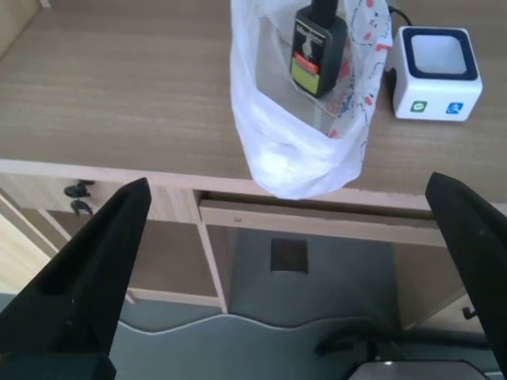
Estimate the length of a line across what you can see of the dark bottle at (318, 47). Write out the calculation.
Physical size ≈ 6.3 cm
Endpoints: (293, 45), (342, 50)
Apparent size = sqrt((342 - 293)^2 + (50 - 45)^2) = 49 px
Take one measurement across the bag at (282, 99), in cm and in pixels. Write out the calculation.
Physical size ≈ 14.2 cm
Endpoints: (232, 99), (375, 99)
Apparent size = 375 - 232 = 143 px
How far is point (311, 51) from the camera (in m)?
0.446
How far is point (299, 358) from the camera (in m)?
0.971
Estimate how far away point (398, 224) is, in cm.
49.8
